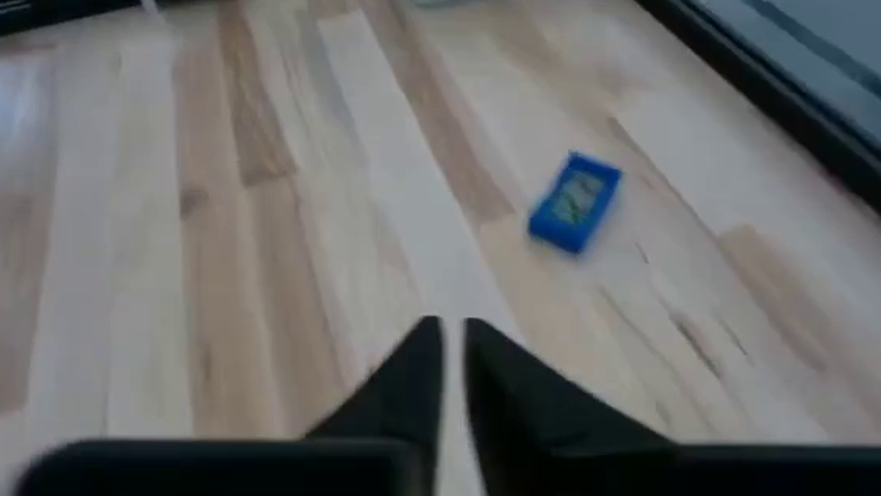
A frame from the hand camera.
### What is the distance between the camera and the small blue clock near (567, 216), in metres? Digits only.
0.297

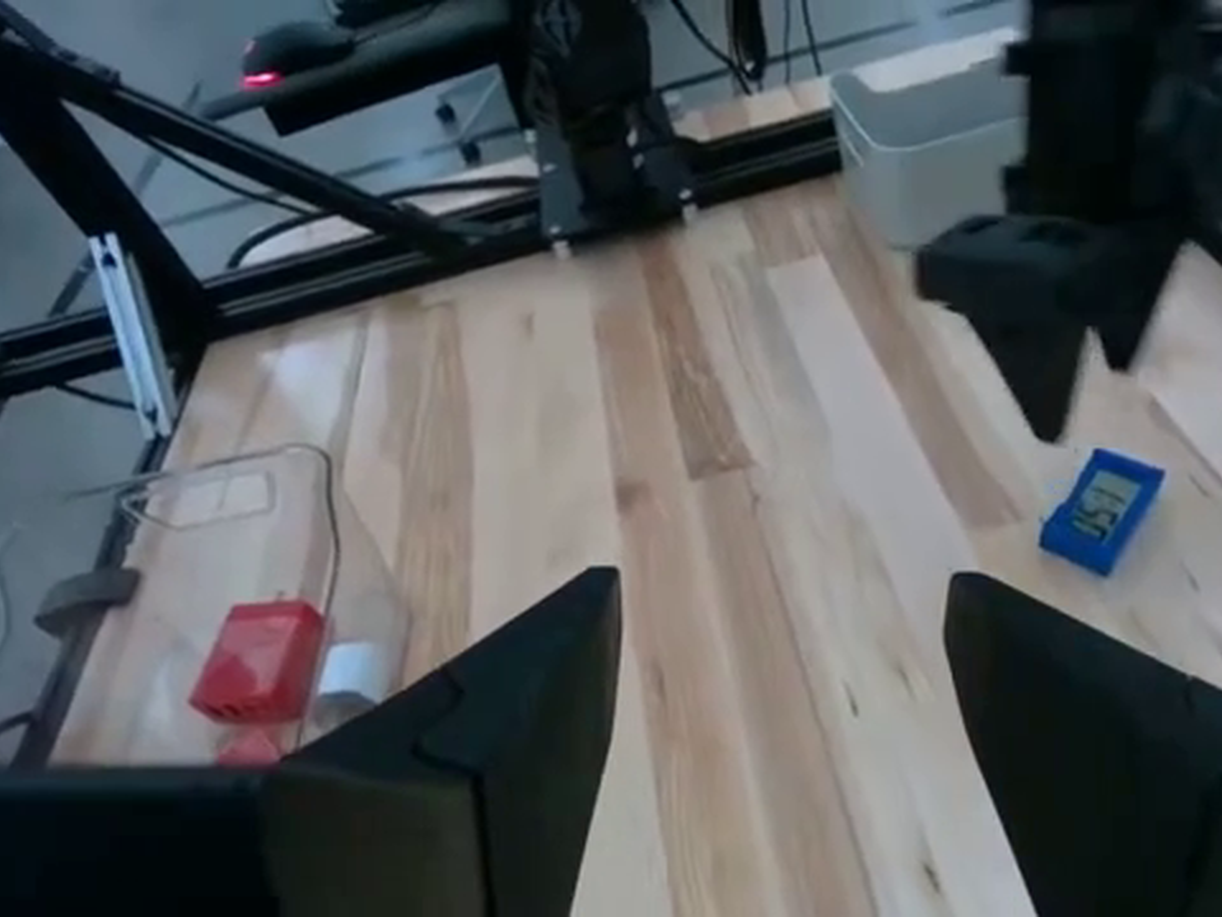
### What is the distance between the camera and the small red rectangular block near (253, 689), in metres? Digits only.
0.401

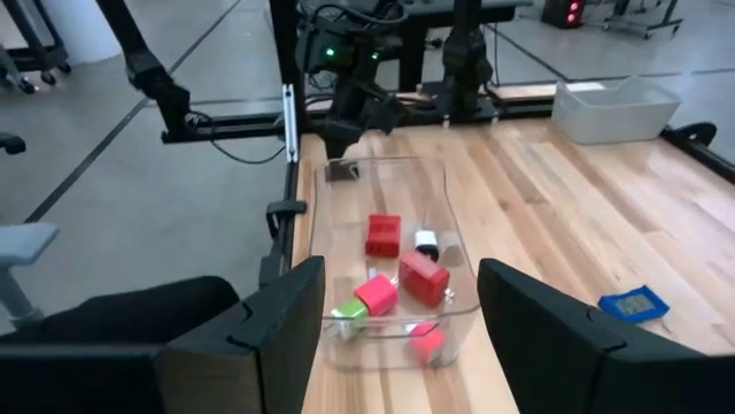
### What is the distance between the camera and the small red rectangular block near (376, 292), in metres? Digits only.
0.416

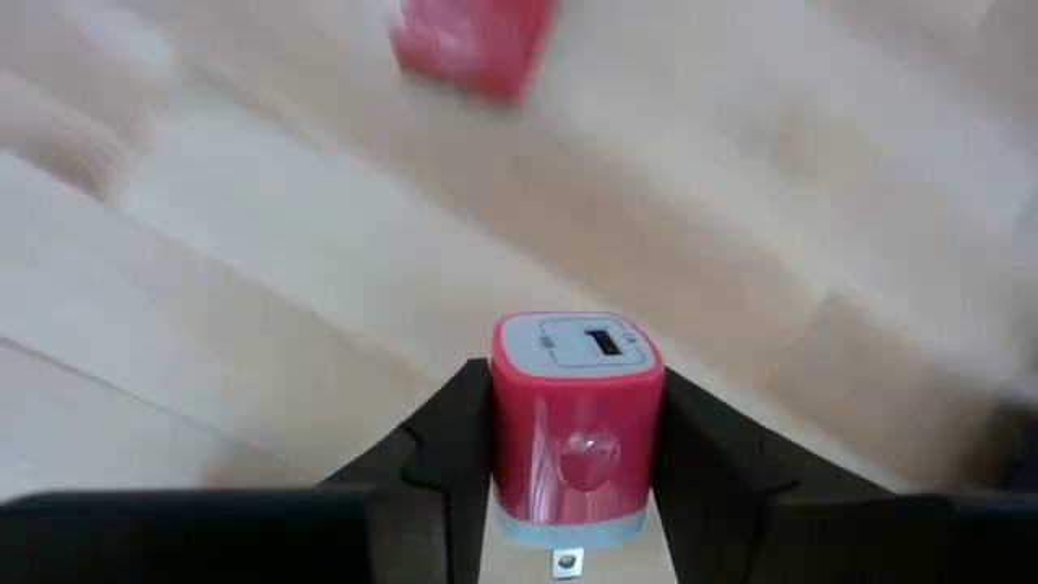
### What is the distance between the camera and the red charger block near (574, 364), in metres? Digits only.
0.086

